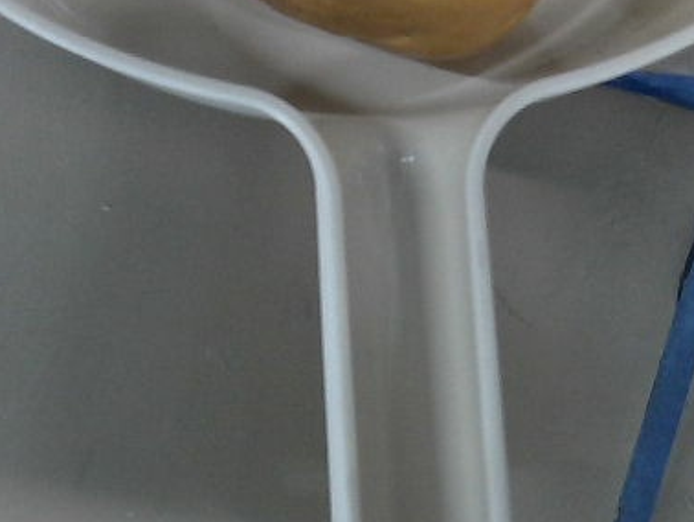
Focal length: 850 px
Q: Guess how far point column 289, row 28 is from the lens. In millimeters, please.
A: approx. 225 mm
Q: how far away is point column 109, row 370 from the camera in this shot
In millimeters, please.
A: approx. 234 mm
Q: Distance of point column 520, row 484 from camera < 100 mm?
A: no
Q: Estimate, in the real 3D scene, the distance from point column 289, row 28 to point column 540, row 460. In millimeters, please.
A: approx. 135 mm
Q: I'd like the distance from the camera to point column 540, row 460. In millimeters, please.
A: approx. 235 mm
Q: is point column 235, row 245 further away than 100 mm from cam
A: yes
